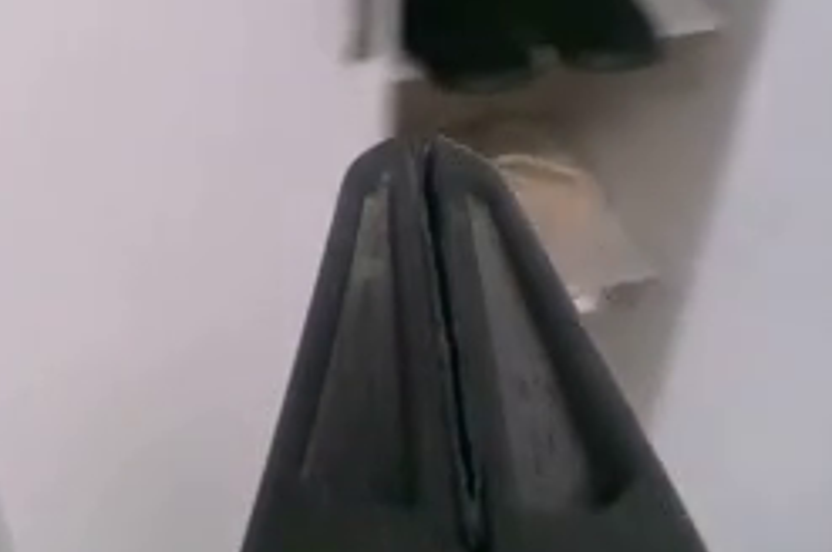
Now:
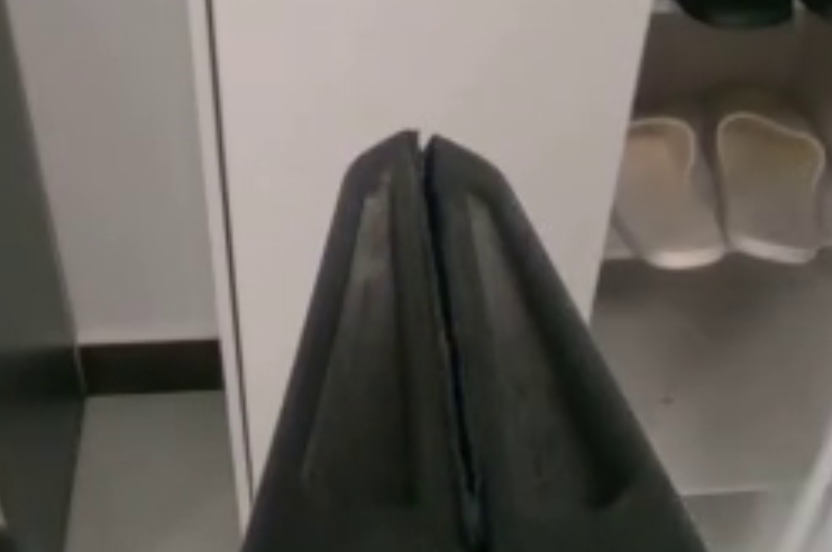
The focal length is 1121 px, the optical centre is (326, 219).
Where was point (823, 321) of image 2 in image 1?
[618, 357]
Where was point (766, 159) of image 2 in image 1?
[538, 201]
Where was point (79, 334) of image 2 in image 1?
out of view
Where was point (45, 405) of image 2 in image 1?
out of view
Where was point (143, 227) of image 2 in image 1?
out of view
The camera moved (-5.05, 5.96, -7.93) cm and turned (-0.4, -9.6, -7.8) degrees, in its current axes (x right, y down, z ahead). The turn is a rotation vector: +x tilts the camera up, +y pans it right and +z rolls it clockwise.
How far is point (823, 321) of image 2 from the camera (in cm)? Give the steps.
Match in image 1: (618, 357)
Lens distortion: small
Corrected for the turn = (618, 357) rotated by (0.4, 9.6, 7.8) degrees = (806, 411)
Parallax in y = 411 − 321 = 90 px
Pixels from centre = 411 − 219 = 192 px
Depth = (focal length × move down − pixels from centre × move ahead) / parallax = (1121 × 5.96 − 192 × (-7.93)) / 90 = (6681.16 − (-1522.56)) / 90 = 8203.72 / 90 = 91.2 cm
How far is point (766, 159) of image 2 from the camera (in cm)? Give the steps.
Match in image 1: (538, 201)
Lens distortion: small
Corrected for the turn = (538, 201) rotated by (0.4, 9.6, 7.8) degrees = (741, 236)
Parallax in y = 236 − 159 = 77 px
Pixels from centre = 236 − 219 = 17 px
Depth = (focal length × move down − pixels from centre × move ahead) / parallax = (1121 × 5.96 − 17 × (-7.93)) / 77 = (6681.16 − (-134.81)) / 77 = 6815.97 / 77 = 88.5 cm
